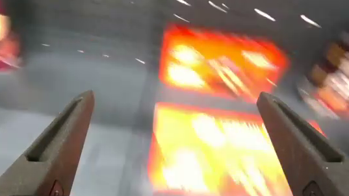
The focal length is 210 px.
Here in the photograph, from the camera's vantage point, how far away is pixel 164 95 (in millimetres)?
381

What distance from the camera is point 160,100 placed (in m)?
0.372

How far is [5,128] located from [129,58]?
9.35 inches

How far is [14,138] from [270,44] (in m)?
0.432

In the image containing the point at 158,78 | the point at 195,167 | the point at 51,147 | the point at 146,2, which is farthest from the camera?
the point at 158,78

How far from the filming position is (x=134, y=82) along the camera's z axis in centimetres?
39.1

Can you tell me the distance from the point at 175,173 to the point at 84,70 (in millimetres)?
267

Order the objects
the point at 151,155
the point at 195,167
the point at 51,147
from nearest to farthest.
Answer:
the point at 51,147, the point at 195,167, the point at 151,155

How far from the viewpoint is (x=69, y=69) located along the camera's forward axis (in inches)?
15.47

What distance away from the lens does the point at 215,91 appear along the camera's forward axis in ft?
1.315

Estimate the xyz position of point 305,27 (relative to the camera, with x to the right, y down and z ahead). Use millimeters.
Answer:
(211, -115, 356)

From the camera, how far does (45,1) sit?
0.361m

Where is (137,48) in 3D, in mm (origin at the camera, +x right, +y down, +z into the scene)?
(-72, -96, 411)

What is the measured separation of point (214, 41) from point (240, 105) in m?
0.123

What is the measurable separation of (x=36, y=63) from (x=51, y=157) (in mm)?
398

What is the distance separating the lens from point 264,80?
0.387 metres

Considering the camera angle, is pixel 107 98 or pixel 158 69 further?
pixel 158 69

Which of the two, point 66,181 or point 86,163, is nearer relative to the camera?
point 66,181

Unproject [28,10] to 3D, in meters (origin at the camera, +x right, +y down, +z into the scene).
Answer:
(-0.267, -0.160, 0.375)

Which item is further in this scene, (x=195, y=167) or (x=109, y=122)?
(x=109, y=122)

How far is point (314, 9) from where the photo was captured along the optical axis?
13.28 inches

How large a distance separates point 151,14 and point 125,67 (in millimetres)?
113

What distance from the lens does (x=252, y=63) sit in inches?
14.52
